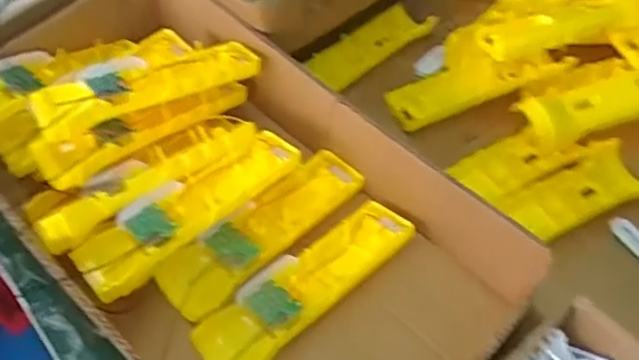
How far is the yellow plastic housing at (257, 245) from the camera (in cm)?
45.2
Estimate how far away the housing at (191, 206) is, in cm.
44.3
